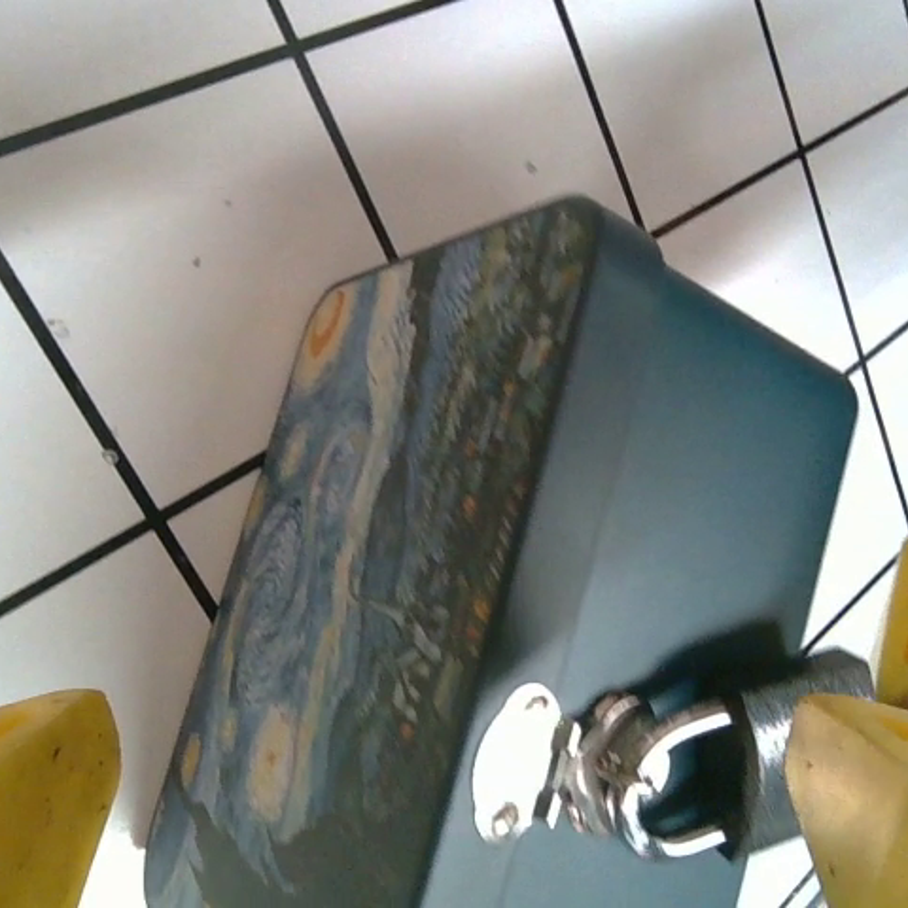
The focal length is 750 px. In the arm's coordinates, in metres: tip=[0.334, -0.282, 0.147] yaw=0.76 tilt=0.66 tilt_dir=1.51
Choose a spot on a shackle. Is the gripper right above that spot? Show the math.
Shackle: pixel (674, 778)
Spot straight below the gripper: (213, 567)
Offset right in the picture ≈ 0.048 m
Offset up in the picture ≈ -0.021 m
Picture right, in the arm's axes = (cos(yaw), sin(yaw)) = (cos(0.76), sin(0.76)) = (0.725, 0.689)
Picture up, in the arm's axes = (-sin(yaw), cos(yaw)) = (-0.689, 0.725)
Move = offset right * picture right + offset up * picture up = 0.048 * (0.725, 0.689) + (-0.021) * (-0.689, 0.725) = (0.049, 0.018) m
New position = tip + move = (0.334, -0.282) + (0.049, 0.018) = (0.383, -0.264) m
Length of the move = sqrt(0.049^2 + 0.018^2) = 0.052 m
Lined up (within 0.02 m)? 0.052 >= 0.02, so no
